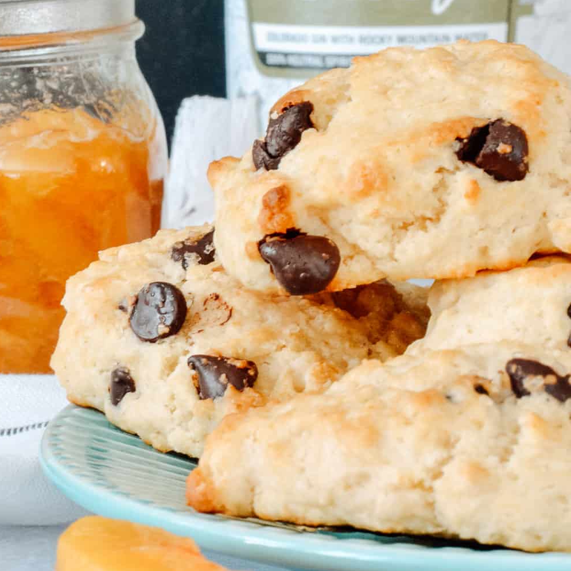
The image puts the chocolate chip seen at column 300, row 260 at a depth of 31.3cm.
The direct distance between the chocolate chip seen at column 300, row 260 and the chocolate chip scone seen at column 209, row 338 works out to 2.8cm.
As far as I can tell, the chocolate chip scone seen at column 209, row 338 is 33.1cm from the camera.
From where the picture was taken, the spot at column 428, row 117 is about 32.0cm away.
